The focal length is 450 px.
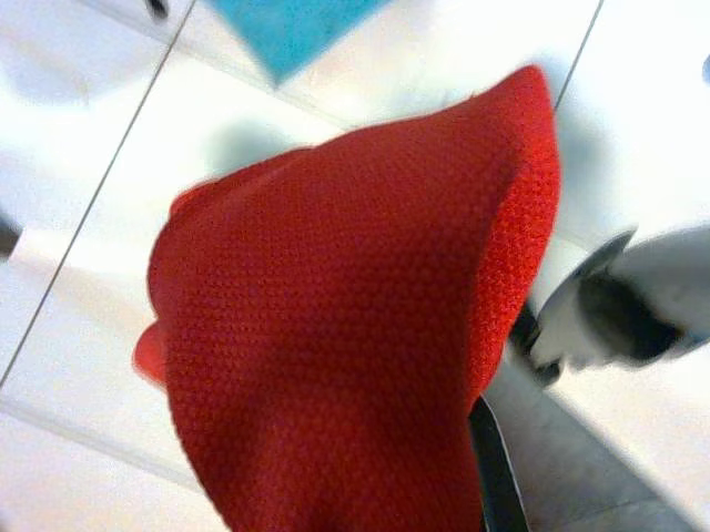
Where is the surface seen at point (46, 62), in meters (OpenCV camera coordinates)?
(-0.453, -0.296, 0.657)

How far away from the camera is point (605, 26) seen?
2.408 feet

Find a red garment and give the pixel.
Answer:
(343, 354)

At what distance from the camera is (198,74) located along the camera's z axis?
670mm

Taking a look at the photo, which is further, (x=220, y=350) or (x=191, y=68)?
(x=191, y=68)

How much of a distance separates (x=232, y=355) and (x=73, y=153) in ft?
2.387

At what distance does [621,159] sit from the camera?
0.718 metres

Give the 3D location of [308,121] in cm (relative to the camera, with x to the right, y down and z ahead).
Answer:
(-7.1, -21.4, 67.3)

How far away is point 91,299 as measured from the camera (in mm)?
641

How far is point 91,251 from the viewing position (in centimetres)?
63.9

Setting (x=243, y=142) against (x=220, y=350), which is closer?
(x=220, y=350)

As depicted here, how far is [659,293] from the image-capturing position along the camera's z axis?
0.323m

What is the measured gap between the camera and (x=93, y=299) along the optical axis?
64.1 cm

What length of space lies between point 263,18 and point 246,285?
72.9cm

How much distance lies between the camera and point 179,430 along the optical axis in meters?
0.067

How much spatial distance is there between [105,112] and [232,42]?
0.213 meters

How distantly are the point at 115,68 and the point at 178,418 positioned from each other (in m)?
0.750
